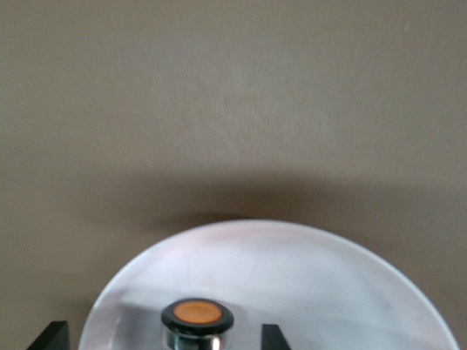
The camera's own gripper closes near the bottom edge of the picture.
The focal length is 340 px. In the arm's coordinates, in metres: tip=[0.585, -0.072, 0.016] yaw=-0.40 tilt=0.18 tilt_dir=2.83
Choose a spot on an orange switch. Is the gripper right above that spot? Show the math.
Orange switch: at (196, 349)
Going straight down, the gripper lands at: (168, 332)
Error right in the image ~ 0.016 m
Error up in the image ~ 0.001 m
Image right, in the arm's axes = (cos(yaw), sin(yaw)) = (cos(-0.40), sin(-0.40)) = (0.921, -0.389)
Image up, in the arm's axes = (-sin(yaw), cos(yaw)) = (0.389, 0.921)
Move = error right * image right + error up * image up = 0.016 * (0.921, -0.389) + 0.001 * (0.389, 0.921) = (0.015, -0.005) m
Goal = tip + move = (0.585, -0.072) + (0.015, -0.005) = (0.600, -0.077) m
Distance to move = sqrt(0.015**2 + (-0.005)**2) = 0.016 m
Lined up (within 0.02 m)? 0.016 < 0.02, so yes
